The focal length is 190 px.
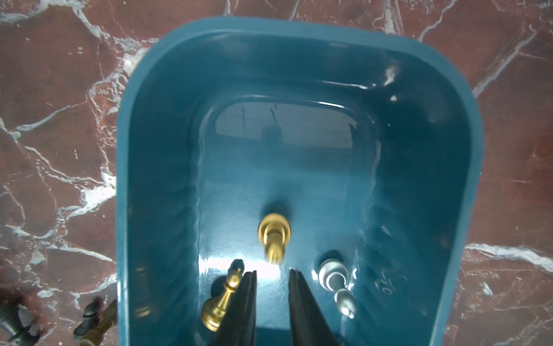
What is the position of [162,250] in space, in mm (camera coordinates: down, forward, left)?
(48, 123, 69)

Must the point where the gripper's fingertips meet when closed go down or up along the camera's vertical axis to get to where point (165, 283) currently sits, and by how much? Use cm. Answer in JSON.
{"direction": "down", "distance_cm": 2.0}

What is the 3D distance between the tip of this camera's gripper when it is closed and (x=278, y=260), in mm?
24

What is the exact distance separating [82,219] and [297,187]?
18.0cm

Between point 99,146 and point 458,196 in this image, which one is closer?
point 458,196

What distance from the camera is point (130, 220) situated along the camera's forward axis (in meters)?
0.09

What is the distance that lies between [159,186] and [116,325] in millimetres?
157

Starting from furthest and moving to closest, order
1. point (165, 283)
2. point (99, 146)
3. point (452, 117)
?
point (99, 146) → point (165, 283) → point (452, 117)

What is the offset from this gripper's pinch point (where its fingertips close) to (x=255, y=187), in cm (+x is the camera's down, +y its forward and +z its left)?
(-3.8, 5.8, 1.3)

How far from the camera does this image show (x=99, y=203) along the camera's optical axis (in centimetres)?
16.0

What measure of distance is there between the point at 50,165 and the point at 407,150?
267 mm

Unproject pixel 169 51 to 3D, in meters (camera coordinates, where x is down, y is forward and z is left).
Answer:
(-0.048, 0.085, 0.045)

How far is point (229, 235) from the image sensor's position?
0.522 ft

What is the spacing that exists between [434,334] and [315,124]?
0.13 m

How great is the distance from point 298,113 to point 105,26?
0.15 m

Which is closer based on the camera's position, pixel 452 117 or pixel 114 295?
pixel 452 117

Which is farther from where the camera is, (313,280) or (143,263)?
(313,280)

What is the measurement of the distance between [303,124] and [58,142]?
0.19 m

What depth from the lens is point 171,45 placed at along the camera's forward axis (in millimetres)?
84

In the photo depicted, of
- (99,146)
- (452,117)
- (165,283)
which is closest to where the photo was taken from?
(452,117)

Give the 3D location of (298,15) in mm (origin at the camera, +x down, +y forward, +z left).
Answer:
(-104, 140, -19)

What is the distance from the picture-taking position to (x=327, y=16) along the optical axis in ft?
0.46

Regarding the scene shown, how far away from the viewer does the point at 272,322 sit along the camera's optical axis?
17.1 centimetres

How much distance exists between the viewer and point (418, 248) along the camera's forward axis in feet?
0.37

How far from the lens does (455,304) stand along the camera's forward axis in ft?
0.57

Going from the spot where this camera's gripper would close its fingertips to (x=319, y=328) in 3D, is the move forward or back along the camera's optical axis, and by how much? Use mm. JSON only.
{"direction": "back", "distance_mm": 34}

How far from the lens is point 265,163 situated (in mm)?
151
